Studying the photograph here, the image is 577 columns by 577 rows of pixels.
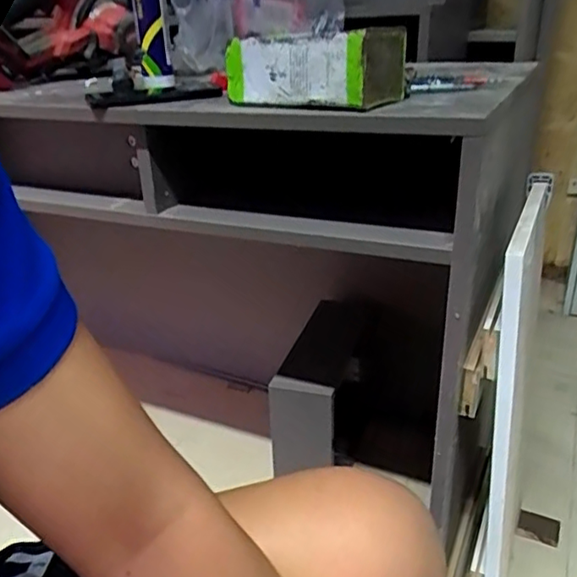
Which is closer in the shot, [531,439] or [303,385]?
[303,385]

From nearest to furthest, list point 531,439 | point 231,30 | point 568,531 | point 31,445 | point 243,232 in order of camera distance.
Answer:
point 31,445 < point 243,232 < point 231,30 < point 568,531 < point 531,439

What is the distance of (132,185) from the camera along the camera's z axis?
85.3cm

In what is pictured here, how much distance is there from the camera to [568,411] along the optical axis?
4.620 feet

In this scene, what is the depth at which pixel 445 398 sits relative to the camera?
70.5 cm

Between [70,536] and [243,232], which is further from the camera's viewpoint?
[243,232]

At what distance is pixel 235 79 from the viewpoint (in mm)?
677

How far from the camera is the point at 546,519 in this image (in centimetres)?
110.3

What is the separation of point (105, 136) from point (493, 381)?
619mm

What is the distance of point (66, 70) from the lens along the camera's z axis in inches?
42.61

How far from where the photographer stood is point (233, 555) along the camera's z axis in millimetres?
338

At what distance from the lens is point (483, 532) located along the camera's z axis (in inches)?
31.63

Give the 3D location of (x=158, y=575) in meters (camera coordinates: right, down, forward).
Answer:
(-0.069, 0.152, 0.318)

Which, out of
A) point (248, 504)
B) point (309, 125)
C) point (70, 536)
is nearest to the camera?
point (70, 536)

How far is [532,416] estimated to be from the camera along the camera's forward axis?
1362mm

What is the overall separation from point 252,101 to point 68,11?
0.497 meters

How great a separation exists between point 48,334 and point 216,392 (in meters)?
1.208

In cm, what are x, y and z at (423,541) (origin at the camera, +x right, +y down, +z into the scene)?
(9.2, 17.3, 41.0)

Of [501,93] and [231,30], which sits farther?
[231,30]

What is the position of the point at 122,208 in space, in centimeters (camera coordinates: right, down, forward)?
(-23.1, -11.1, 83.3)

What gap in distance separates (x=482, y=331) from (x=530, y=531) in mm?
579

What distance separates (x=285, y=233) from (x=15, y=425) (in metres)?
0.479

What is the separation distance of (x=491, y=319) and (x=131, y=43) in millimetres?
748
